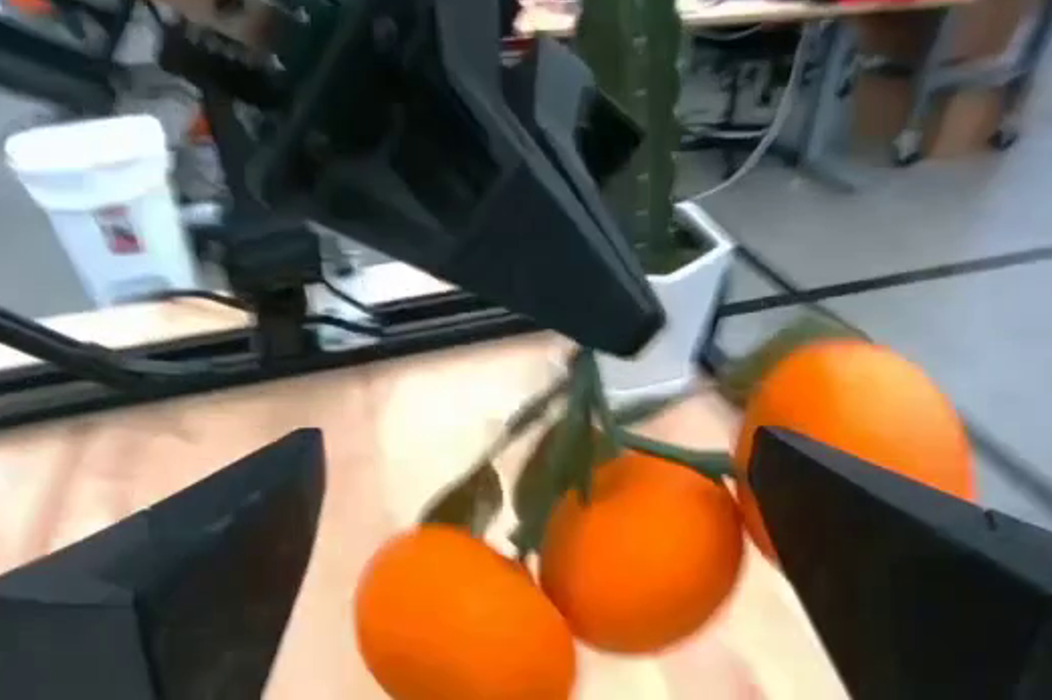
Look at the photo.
**Question:** What width must the gripper clear to close on the orange seen at 643,549 (mm)?
**Answer:** Somewhere near 34 millimeters.

**Question:** Camera-to-orange seen at 643,549 range (mm)?
**Answer:** Roughly 117 millimeters.

